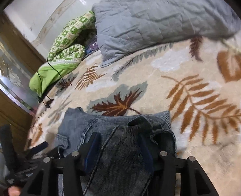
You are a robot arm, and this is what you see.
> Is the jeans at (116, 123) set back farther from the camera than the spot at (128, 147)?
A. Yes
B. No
A
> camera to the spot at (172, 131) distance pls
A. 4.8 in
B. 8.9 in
A
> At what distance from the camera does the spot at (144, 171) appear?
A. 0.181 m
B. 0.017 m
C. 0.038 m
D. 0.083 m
D
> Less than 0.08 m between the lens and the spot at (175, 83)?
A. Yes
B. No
B
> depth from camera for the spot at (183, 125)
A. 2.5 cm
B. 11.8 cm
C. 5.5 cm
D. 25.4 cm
B
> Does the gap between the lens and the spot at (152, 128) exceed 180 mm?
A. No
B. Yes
A
